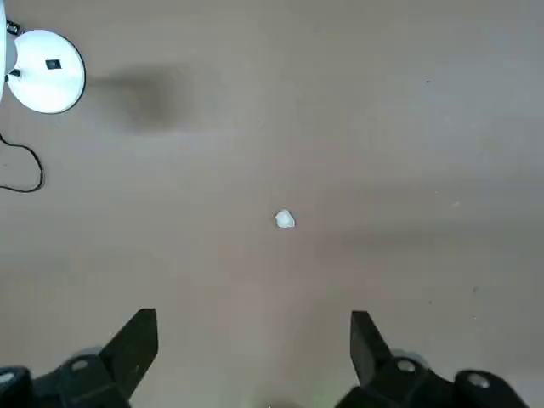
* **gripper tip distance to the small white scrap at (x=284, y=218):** 45.0 cm
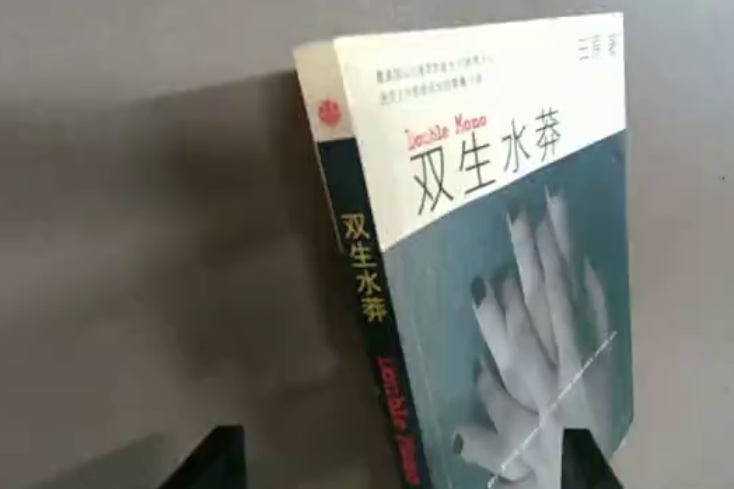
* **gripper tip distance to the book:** 8.7 cm
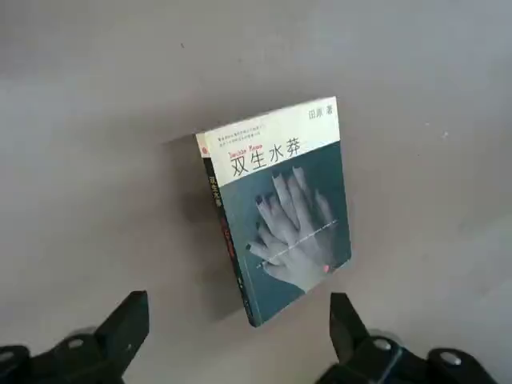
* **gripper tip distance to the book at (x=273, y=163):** 17.8 cm
